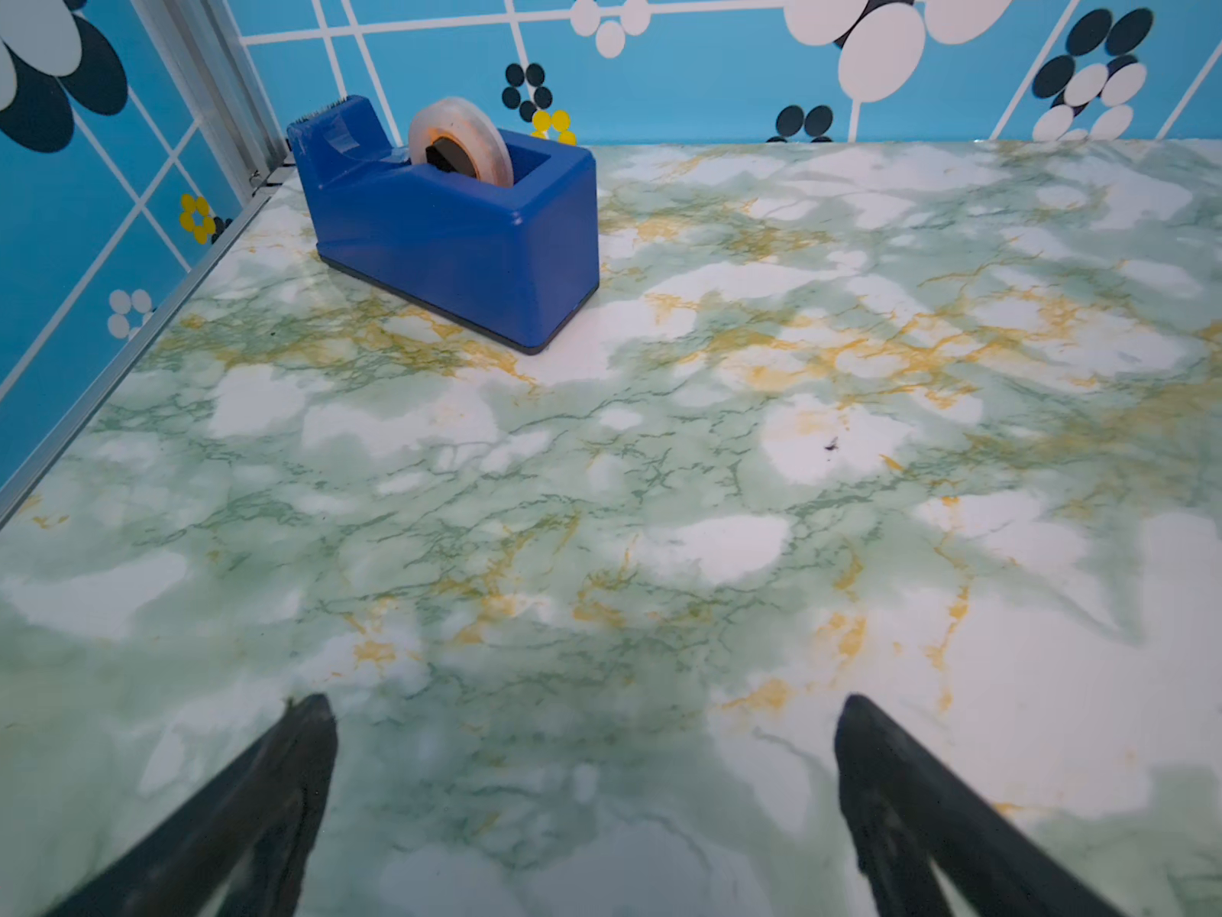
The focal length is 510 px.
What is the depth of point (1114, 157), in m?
0.363
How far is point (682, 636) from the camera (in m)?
0.172
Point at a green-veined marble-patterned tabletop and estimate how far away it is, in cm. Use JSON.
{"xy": [609, 515], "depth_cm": 20.0}
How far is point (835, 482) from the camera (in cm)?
20.1
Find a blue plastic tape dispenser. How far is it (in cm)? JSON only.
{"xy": [454, 230], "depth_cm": 23.2}
